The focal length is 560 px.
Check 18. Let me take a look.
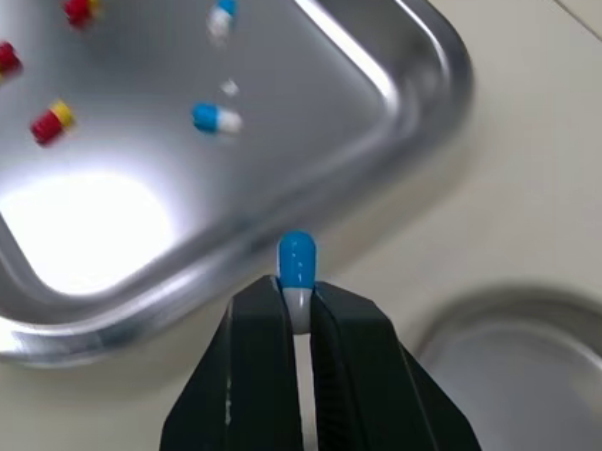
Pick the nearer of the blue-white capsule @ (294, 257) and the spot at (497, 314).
the blue-white capsule @ (294, 257)
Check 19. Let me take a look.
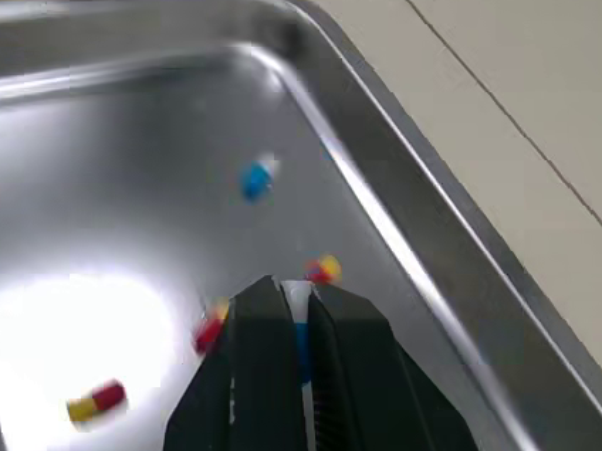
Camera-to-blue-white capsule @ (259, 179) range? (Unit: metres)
0.235 meters
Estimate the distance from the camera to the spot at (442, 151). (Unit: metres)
0.274 meters
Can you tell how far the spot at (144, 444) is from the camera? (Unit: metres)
0.165 meters
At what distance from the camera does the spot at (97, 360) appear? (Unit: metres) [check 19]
0.176 meters
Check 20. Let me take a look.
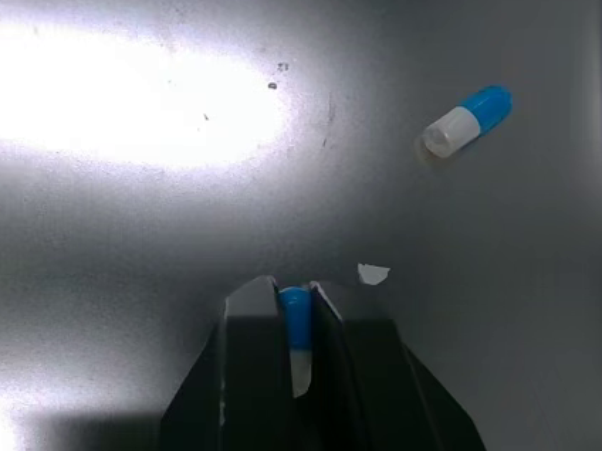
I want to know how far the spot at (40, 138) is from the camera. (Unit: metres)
0.101 meters
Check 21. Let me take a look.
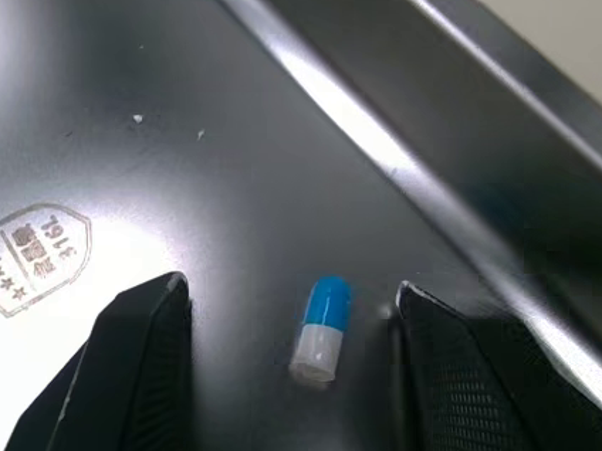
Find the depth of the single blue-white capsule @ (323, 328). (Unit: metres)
0.102 meters
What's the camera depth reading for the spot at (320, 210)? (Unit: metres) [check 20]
0.109 meters
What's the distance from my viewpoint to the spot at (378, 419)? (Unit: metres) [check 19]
0.064 meters
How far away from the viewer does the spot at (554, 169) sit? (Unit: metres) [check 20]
0.121 meters
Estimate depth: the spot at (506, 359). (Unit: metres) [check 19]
0.201 meters
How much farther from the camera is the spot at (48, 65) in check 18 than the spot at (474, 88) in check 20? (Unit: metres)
0.100 meters
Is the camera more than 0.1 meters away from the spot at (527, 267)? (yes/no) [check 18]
yes
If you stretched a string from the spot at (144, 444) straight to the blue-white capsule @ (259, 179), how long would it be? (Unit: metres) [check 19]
0.116 meters
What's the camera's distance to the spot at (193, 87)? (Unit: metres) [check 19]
0.261 meters
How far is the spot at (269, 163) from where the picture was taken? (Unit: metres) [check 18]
0.218 meters
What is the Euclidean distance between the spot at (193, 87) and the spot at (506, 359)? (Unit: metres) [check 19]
0.179 meters
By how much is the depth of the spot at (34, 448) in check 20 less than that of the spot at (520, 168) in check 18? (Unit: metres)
0.138 meters
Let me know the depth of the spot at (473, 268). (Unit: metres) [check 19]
0.211 meters
